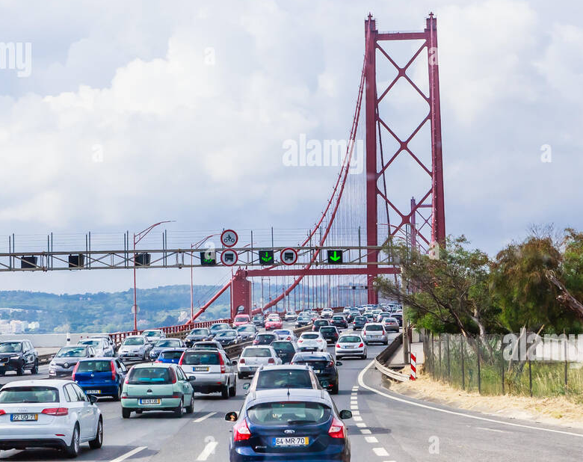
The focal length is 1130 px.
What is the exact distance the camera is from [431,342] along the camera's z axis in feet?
163

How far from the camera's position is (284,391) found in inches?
588

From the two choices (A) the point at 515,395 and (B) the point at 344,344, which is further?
(B) the point at 344,344

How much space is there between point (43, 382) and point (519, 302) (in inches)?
934

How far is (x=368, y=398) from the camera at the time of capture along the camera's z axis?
121 ft

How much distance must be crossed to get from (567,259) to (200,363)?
13.3 m

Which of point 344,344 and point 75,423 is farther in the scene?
point 344,344

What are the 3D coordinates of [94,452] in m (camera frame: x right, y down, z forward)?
(-3.47, 3.90, 20.15)

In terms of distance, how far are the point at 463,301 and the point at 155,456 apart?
1153 inches

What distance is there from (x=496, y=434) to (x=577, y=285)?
56.0 ft

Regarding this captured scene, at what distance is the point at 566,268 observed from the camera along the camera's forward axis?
39.3 meters

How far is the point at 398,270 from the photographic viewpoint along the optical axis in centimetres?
5164

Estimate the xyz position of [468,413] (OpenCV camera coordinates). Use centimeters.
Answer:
(482, 498, 3083)

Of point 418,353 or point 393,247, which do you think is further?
point 418,353

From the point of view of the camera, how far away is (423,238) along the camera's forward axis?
3141 inches

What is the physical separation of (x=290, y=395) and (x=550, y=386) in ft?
69.1

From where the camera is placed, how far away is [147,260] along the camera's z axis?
71083 millimetres

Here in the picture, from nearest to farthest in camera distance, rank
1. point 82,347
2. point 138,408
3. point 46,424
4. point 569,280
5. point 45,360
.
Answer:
1. point 46,424
2. point 138,408
3. point 569,280
4. point 82,347
5. point 45,360

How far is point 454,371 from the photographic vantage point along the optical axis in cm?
4154

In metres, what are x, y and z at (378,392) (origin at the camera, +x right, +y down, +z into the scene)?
(3.13, 5.78, 40.70)

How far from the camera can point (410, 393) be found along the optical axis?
40609 millimetres

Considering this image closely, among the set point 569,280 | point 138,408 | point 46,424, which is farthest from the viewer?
point 569,280

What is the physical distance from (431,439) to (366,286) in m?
51.4
